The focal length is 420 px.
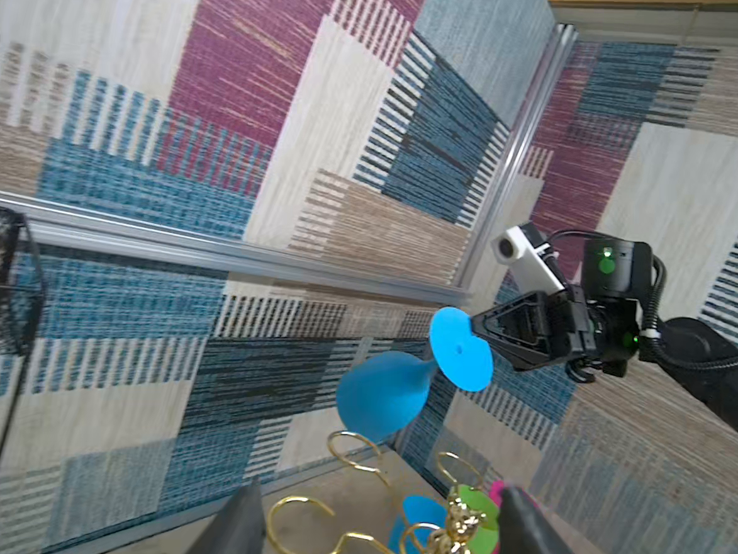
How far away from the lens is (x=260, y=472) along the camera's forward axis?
75.4 cm

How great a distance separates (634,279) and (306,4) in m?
0.460

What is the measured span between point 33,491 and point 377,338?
0.550 metres

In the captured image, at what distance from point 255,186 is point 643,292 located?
45.8 centimetres

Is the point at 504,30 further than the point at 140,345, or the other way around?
the point at 504,30

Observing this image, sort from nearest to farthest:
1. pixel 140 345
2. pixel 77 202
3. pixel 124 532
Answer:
pixel 77 202 → pixel 140 345 → pixel 124 532

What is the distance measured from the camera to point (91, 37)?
14.25 inches

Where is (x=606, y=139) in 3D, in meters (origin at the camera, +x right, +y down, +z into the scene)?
(0.463, -0.251, 0.806)

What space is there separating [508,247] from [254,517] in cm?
42.2

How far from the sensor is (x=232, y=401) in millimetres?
652

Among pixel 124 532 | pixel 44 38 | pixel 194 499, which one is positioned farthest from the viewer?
pixel 194 499

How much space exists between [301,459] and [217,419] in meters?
0.238

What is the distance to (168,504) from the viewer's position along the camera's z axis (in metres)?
0.633

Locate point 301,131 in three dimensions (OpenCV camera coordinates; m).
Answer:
(-0.086, -0.173, 0.537)

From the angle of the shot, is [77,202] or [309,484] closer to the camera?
[77,202]

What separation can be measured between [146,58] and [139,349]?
12.03 inches

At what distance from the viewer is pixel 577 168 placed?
837 millimetres

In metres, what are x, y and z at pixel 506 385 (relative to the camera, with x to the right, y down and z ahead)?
(0.293, 0.215, 0.897)

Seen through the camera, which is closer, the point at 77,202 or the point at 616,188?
the point at 77,202

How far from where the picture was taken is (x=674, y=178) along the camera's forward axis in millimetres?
727

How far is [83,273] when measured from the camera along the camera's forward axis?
44.3 centimetres

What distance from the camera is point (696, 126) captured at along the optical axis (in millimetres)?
710

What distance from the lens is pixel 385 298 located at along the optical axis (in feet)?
2.691
